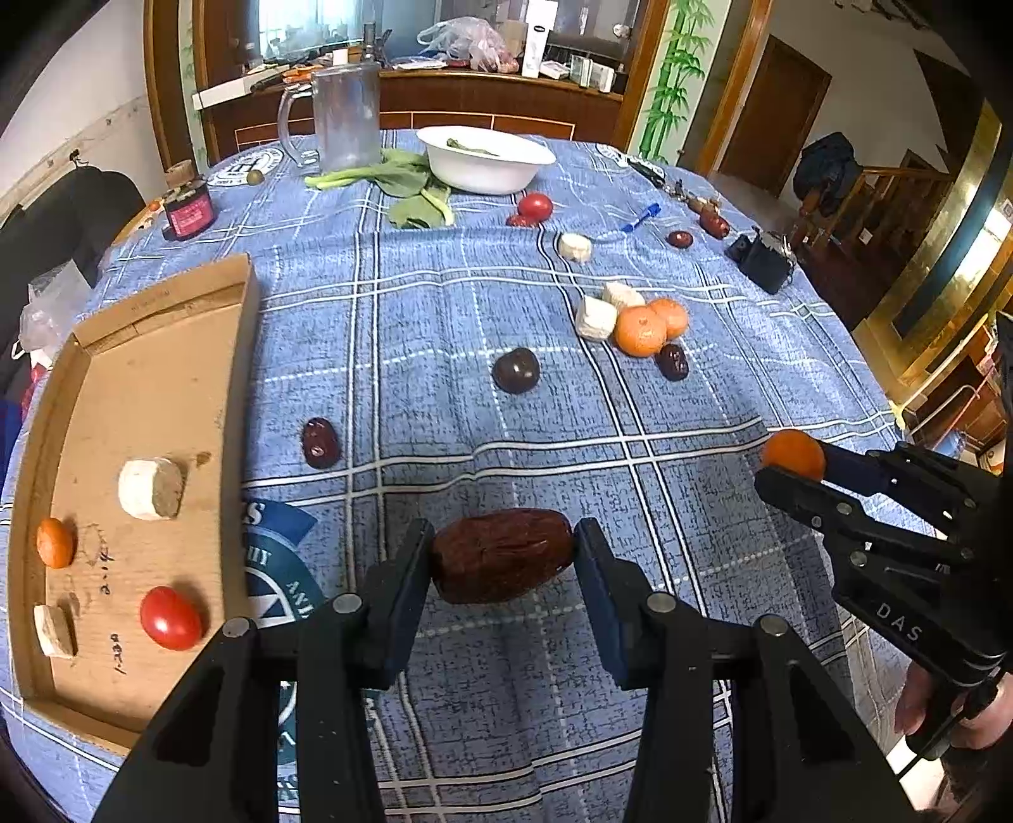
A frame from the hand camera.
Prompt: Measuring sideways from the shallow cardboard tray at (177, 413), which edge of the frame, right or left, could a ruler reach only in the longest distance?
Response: Right

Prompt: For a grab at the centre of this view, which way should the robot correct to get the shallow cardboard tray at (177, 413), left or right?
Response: Left

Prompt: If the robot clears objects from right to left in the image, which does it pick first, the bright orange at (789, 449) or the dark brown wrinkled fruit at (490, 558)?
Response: The bright orange

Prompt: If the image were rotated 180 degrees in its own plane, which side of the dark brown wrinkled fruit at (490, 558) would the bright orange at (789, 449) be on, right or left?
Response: Left

